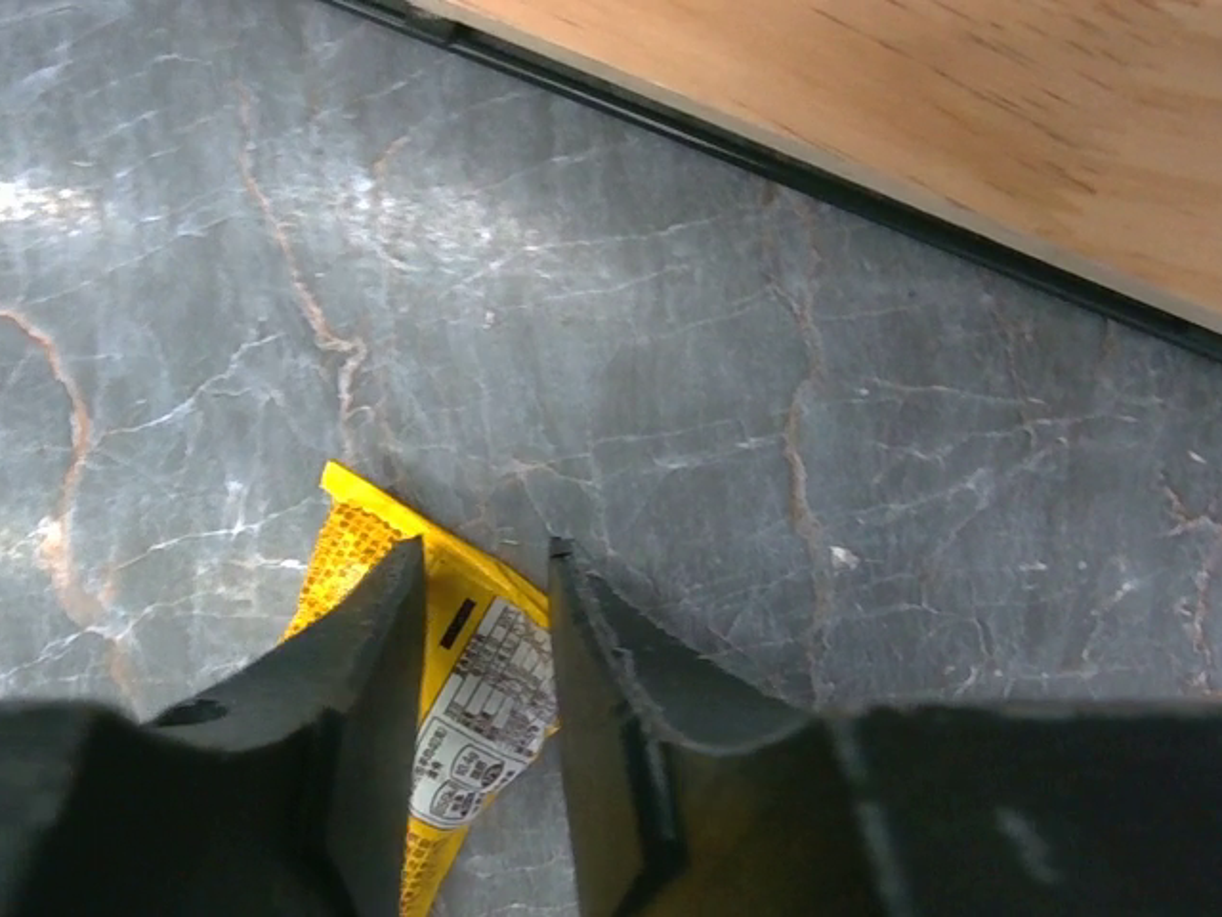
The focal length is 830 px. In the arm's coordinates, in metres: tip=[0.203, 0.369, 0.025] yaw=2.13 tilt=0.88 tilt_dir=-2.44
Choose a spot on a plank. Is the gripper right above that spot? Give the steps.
Plank: pixel (1085, 128)
Going straight down, the gripper lands at: (490, 550)
Offset right in the image ≈ 0.098 m
Offset up in the image ≈ 0.071 m
Image right, in the arm's axes = (cos(yaw), sin(yaw)) = (cos(2.13), sin(2.13)) = (-0.531, 0.848)
Image up, in the arm's axes = (-sin(yaw), cos(yaw)) = (-0.848, -0.531)
Move = offset right · image right + offset up · image up = 0.098 · (-0.531, 0.848) + 0.071 · (-0.848, -0.531) = (-0.112, 0.045) m
Goal = tip + move = (0.203, 0.369) + (-0.112, 0.045) = (0.091, 0.414) m
Distance to move = √((-0.112)² + 0.045²) = 0.121 m
Lined up (within 0.02 m)? 0.121 ≥ 0.02, so no
